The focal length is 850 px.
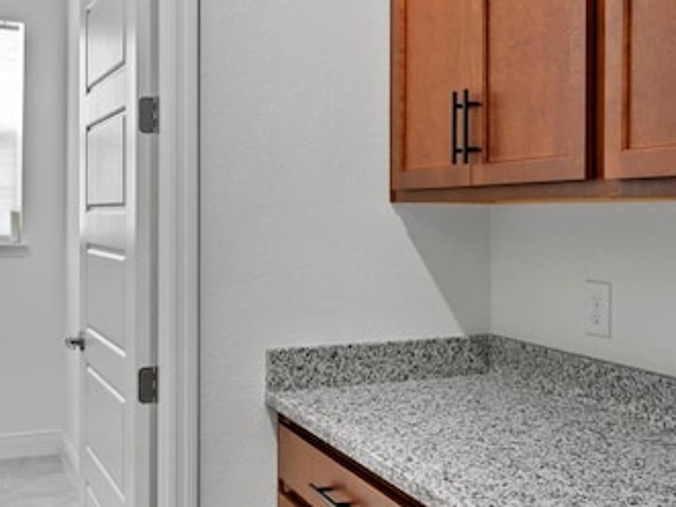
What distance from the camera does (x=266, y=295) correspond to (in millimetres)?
1809

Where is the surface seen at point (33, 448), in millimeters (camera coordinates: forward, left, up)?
(4311, 1514, -969)

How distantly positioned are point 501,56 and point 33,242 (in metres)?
3.31

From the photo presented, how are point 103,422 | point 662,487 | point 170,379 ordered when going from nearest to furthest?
1. point 662,487
2. point 170,379
3. point 103,422

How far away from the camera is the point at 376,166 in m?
1.91

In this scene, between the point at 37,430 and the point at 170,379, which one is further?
the point at 37,430

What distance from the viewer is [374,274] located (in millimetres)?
1912

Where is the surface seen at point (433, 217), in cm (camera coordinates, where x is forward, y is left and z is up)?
(199, -22, 8)

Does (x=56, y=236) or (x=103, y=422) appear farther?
(x=56, y=236)

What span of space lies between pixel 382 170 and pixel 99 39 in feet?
2.90

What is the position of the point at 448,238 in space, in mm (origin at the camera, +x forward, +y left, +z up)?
(2004, -260, 37)

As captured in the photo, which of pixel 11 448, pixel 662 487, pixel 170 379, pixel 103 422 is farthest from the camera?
pixel 11 448

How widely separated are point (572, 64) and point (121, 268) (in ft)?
3.79

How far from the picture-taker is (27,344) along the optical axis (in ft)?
14.0

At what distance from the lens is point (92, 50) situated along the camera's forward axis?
2.33 m

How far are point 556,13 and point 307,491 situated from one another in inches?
39.2

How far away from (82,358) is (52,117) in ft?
7.15

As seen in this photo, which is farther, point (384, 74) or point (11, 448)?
point (11, 448)

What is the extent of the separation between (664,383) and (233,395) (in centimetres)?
85

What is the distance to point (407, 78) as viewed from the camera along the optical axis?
6.07 ft

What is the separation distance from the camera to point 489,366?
6.65 ft

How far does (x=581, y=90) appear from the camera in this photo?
1318 mm

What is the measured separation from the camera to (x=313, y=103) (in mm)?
1830
